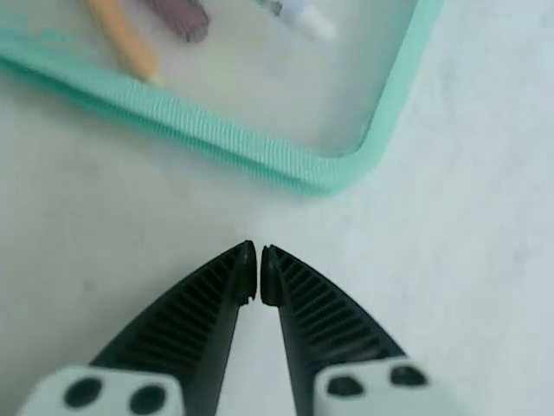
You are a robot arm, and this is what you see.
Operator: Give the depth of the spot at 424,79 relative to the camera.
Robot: 188 mm
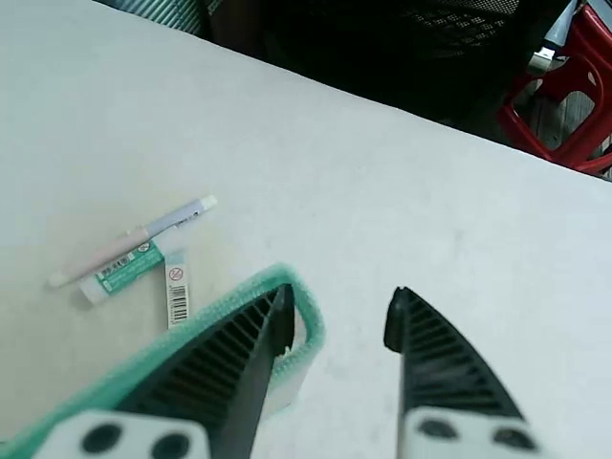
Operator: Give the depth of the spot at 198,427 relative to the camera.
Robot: 76 mm
